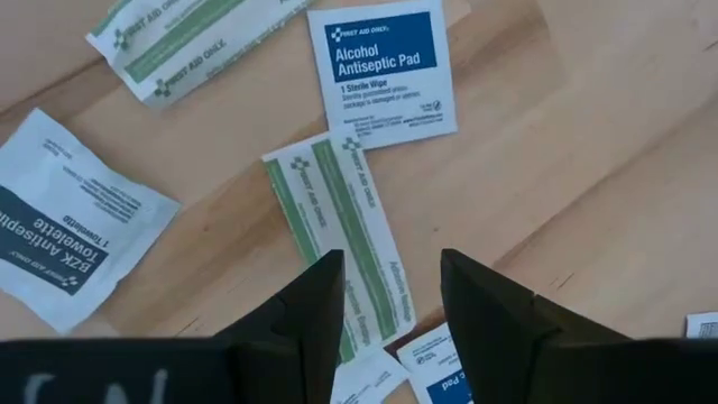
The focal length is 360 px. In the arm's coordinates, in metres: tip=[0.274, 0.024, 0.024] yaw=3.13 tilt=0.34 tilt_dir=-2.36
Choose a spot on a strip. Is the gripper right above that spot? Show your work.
Strip: pixel (342, 229)
Where the gripper would land: (367, 245)
Offset right in the image ≈ -0.009 m
Offset up in the image ≈ 0.007 m
Image right, in the arm's axes = (cos(yaw), sin(yaw)) = (cos(3.13), sin(3.13)) = (-1.000, 0.012)
Image up, in the arm's axes = (-sin(yaw), cos(yaw)) = (-0.012, -1.000)
Move = offset right * image right + offset up * image up = -0.009 * (-1.000, 0.012) + 0.007 * (-0.012, -1.000) = (0.009, -0.007) m
Goal = tip + move = (0.274, 0.024) + (0.009, -0.007) = (0.283, 0.017) m
Distance to move = sqrt(0.009^2 + (-0.007)^2) = 0.011 m
Lined up (within 0.02 m)? 0.011 < 0.02, so yes
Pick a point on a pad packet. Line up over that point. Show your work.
Pad packet: pixel (381, 70)
Where the gripper would land: (367, 245)
Offset right in the image ≈ 0.005 m
Offset up in the image ≈ 0.066 m
Image right, in the arm's axes = (cos(yaw), sin(yaw)) = (cos(3.13), sin(3.13)) = (-1.000, 0.012)
Image up, in the arm's axes = (-sin(yaw), cos(yaw)) = (-0.012, -1.000)
Move = offset right * image right + offset up * image up = 0.005 * (-1.000, 0.012) + 0.066 * (-0.012, -1.000) = (-0.006, -0.066) m
Goal = tip + move = (0.274, 0.024) + (-0.006, -0.066) = (0.268, -0.042) m
Distance to move = sqrt((-0.006)^2 + (-0.066)^2) = 0.066 m
Lined up before the move (within 0.02 m)? 0.066 >= 0.02, so no
